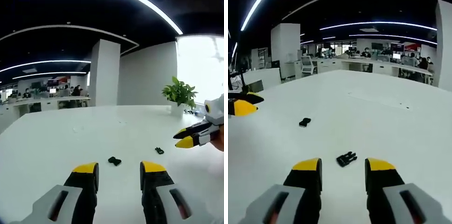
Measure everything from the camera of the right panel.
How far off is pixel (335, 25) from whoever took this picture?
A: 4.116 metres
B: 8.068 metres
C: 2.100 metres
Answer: A
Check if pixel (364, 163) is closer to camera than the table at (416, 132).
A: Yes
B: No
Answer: A
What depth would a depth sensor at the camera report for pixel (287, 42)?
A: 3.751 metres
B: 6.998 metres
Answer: A
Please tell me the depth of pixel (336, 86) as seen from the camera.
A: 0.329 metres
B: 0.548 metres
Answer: B
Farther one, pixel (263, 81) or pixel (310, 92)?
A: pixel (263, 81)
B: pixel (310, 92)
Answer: A
